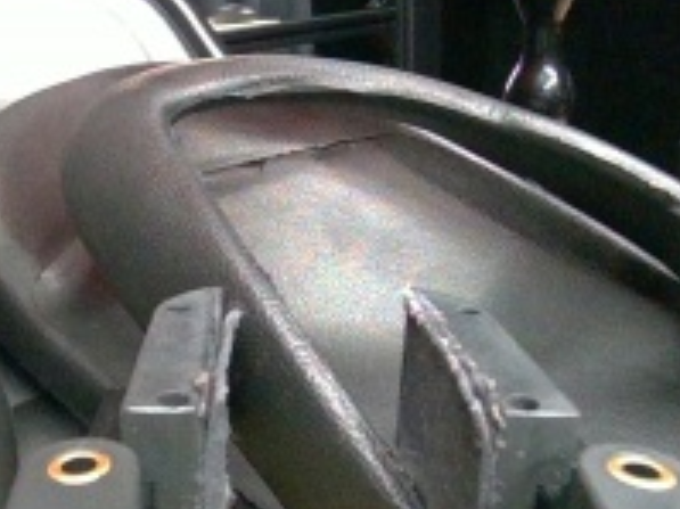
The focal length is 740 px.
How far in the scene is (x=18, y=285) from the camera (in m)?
0.137

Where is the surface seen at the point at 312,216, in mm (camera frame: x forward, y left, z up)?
(168, 7, 8)

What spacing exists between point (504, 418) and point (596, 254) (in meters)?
0.103

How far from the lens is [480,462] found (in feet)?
0.240

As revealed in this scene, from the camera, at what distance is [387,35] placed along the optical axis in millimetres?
1430

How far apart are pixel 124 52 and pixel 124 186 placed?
17.7 cm

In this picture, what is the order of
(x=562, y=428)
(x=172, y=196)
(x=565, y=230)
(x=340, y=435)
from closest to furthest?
(x=562, y=428)
(x=340, y=435)
(x=172, y=196)
(x=565, y=230)

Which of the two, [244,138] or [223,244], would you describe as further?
[244,138]

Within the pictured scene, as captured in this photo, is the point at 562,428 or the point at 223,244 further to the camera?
the point at 223,244

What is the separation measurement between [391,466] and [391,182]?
0.314 ft

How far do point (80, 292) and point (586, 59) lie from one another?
132.6 centimetres

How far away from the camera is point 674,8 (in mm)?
1215

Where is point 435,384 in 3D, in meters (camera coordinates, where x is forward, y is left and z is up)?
(0.087, -0.011, -0.015)

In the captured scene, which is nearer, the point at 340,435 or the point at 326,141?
the point at 340,435

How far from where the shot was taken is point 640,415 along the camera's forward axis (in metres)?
0.138

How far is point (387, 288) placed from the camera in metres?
0.161

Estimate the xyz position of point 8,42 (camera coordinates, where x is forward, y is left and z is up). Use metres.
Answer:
(0.261, 0.120, 0.077)

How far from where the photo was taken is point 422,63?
56.41 inches

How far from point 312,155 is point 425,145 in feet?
0.090

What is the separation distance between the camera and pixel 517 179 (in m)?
0.179

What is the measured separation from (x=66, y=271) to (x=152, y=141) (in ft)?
0.107

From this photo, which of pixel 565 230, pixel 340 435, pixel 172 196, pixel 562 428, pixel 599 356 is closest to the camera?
pixel 562 428

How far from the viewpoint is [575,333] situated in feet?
0.503
